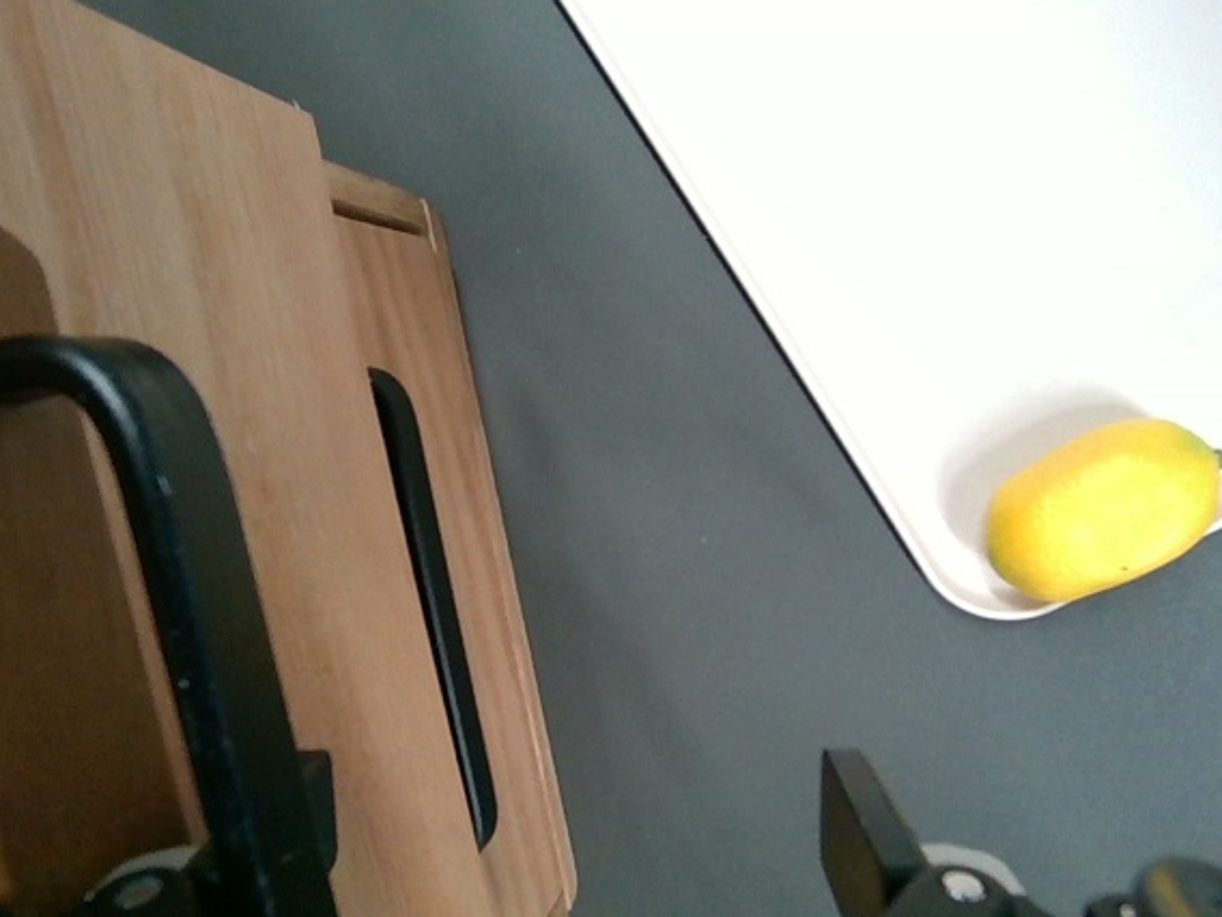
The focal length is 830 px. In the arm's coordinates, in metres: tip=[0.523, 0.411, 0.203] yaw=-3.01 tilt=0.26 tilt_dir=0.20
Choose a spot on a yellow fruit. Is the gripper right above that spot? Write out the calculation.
Yellow fruit: pixel (1119, 500)
Spot straight below the gripper: (731, 528)
Offset right in the picture ≈ 0.139 m
Offset up in the picture ≈ 0.024 m
Picture right, in the arm's axes = (cos(yaw), sin(yaw)) = (cos(-3.01), sin(-3.01)) = (-0.991, -0.131)
Picture up, in the arm's axes = (-sin(yaw), cos(yaw)) = (0.131, -0.991)
Move = offset right × picture right + offset up × picture up = 0.139 × (-0.991, -0.131) + 0.024 × (0.131, -0.991) = (-0.135, -0.042) m
Goal = tip + move = (0.523, 0.411) + (-0.135, -0.042) = (0.388, 0.369) m
Length of the move = √((-0.135)² + (-0.042)²) = 0.141 m
Lined up (within 0.02 m)? 0.141 ≥ 0.02, so no
